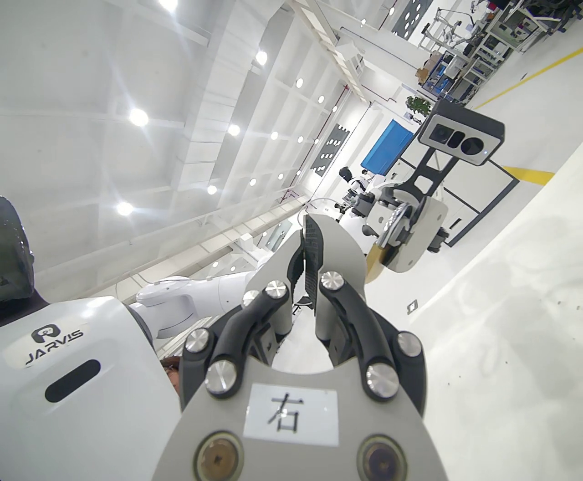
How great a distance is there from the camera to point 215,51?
111.00 inches

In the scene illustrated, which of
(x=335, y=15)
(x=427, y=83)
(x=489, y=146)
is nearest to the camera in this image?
(x=489, y=146)

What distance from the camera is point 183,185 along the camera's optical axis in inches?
152.47

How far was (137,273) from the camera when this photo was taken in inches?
168.59

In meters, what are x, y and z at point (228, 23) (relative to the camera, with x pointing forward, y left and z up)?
(2.704, 0.868, 2.784)

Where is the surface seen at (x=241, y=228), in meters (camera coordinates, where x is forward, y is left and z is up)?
(6.298, 1.492, 0.067)

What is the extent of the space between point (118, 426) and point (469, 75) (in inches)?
280.97

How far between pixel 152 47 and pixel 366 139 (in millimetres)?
5772

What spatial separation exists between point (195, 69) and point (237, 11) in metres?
0.95

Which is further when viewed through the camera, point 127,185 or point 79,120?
point 127,185

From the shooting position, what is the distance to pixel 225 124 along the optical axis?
3764mm

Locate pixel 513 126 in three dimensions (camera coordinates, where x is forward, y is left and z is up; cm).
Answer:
(229.2, -252.2, 120.3)

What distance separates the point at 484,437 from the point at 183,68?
389.2 centimetres

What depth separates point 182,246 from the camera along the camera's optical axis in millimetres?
4969

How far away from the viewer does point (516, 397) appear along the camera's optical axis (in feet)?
0.66

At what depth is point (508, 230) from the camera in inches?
14.71

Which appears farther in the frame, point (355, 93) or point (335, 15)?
point (355, 93)

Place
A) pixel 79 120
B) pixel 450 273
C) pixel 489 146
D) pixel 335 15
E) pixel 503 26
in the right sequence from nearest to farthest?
pixel 489 146 → pixel 450 273 → pixel 79 120 → pixel 503 26 → pixel 335 15

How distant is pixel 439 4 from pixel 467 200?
569.8cm

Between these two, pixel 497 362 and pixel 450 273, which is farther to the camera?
pixel 450 273

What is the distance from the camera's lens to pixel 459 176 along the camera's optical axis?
188.7cm

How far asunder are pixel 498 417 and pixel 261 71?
4774 mm

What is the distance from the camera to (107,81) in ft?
7.25
